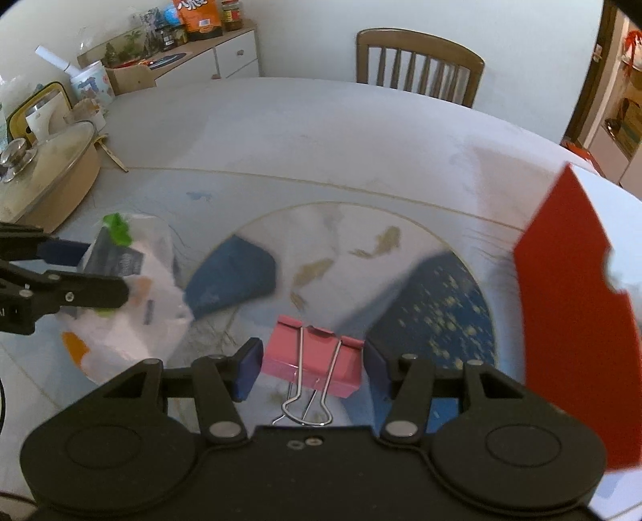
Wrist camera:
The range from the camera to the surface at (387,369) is 9.5cm.
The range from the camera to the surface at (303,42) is 90.2cm.
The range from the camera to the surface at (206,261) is 24.7cm.
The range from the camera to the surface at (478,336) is 20.1cm.
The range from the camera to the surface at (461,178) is 30.4cm.
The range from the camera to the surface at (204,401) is 6.8cm.
